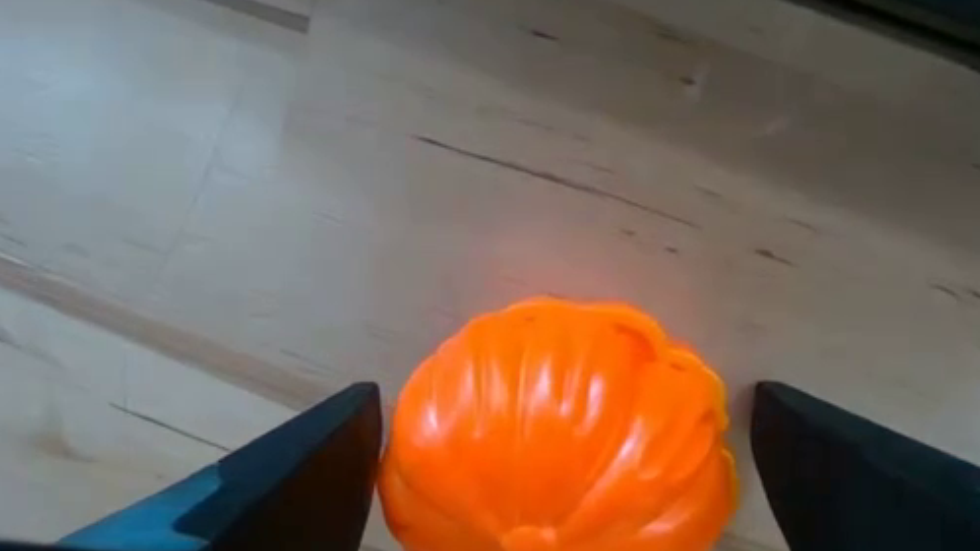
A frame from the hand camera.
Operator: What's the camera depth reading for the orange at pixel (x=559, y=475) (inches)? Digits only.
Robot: 3.4
